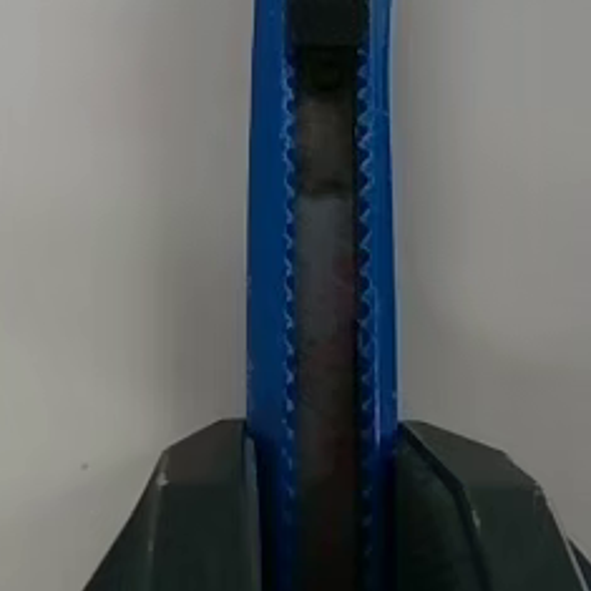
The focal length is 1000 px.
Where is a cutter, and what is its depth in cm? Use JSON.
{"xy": [323, 164], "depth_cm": 9.7}
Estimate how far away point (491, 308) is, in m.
0.103
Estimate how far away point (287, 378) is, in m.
0.091
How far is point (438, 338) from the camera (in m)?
0.102
